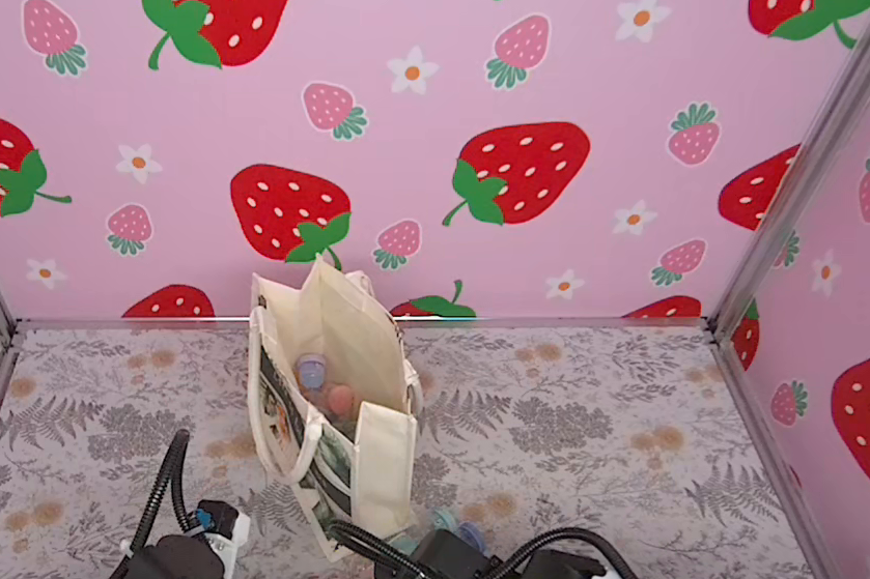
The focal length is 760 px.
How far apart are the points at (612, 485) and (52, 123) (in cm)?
90.0
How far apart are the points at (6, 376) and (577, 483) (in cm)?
87.0
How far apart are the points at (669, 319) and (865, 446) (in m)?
0.40
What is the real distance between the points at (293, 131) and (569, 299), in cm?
54.0
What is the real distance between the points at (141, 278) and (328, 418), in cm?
52.7
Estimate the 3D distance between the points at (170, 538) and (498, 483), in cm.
58.3
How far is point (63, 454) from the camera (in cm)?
108.3
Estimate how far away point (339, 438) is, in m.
0.80
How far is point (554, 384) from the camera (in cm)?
115.7
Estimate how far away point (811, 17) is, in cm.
90.2
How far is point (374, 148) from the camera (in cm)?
103.5
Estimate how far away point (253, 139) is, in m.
1.03
